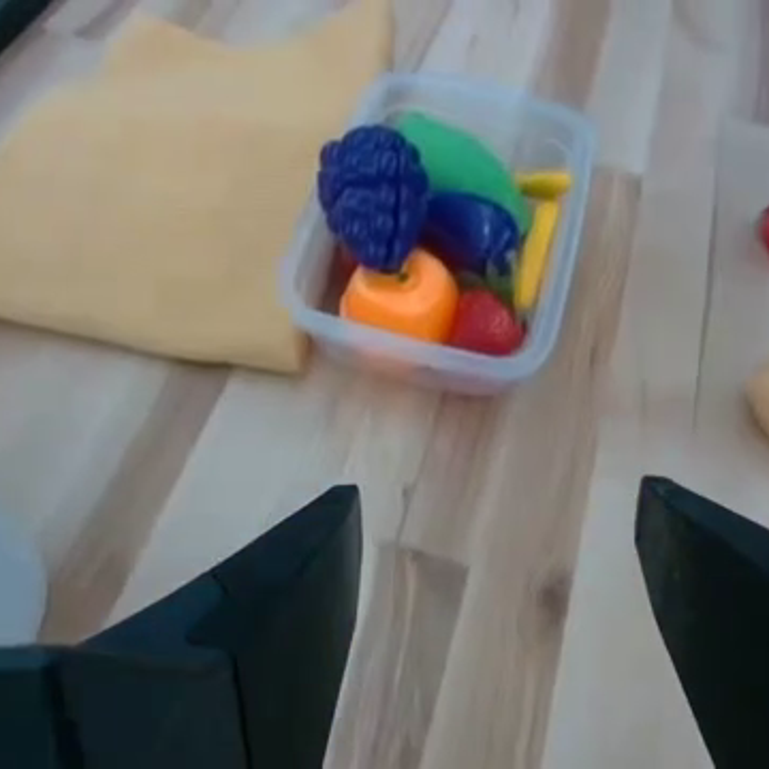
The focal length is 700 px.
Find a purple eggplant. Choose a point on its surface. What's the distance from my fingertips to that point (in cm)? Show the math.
Where the fingertips would meet: pixel (496, 513), depth ≈ 11.0 cm
Purple eggplant: pixel (471, 233), depth ≈ 31.7 cm
Forward = object depth - fingertip depth = 31.7 - 11.0 = 20.7 cm
Right of the fingertips ≈ 0.8 cm
Down from the fingertips ≈ -9.2 cm
Straight-line distance = sqrt(forward^2 + right^2 + down^2) = sqrt(20.7^2 + 0.8^2 + (-9.2)^2) = 22.7 cm
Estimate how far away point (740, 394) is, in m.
0.349
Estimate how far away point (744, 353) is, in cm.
36.1
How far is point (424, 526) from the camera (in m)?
0.301
